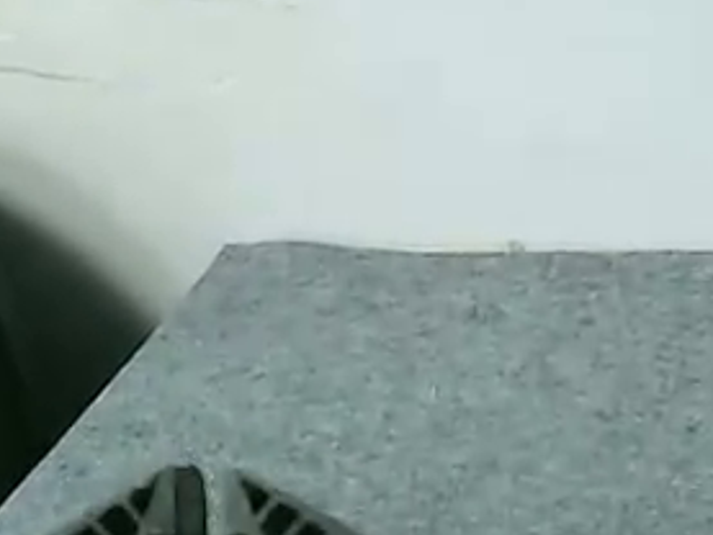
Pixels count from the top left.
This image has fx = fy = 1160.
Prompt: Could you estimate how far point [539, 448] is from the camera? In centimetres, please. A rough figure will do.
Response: about 50 centimetres

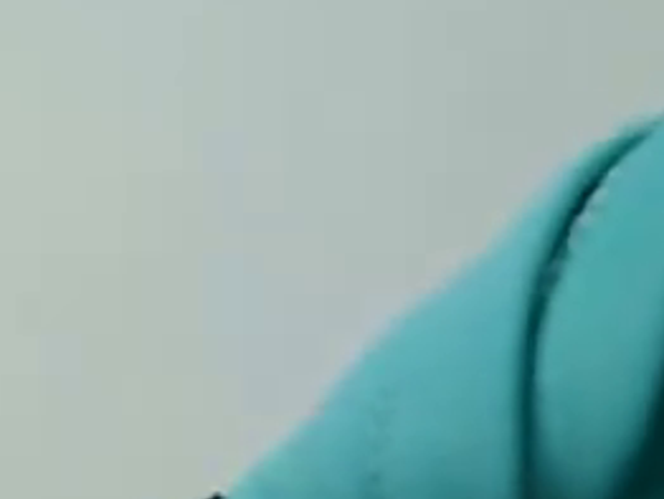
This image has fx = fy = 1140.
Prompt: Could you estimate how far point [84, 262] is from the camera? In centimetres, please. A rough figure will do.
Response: about 60 centimetres

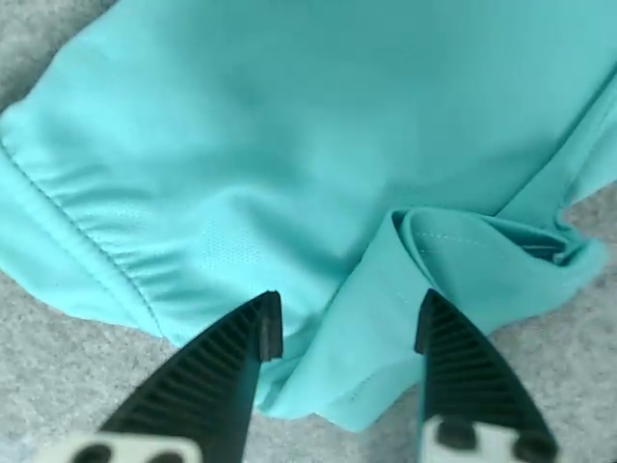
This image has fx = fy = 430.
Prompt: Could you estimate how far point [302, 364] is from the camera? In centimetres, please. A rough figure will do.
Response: about 18 centimetres

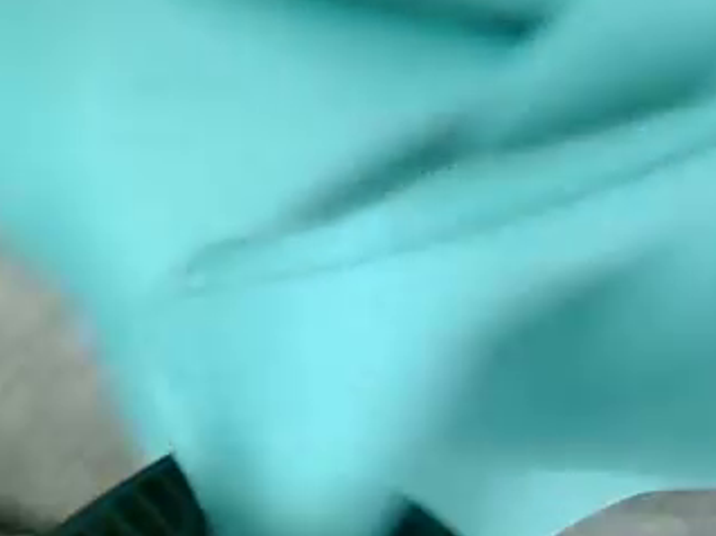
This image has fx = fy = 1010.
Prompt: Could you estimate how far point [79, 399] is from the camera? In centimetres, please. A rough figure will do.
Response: about 20 centimetres

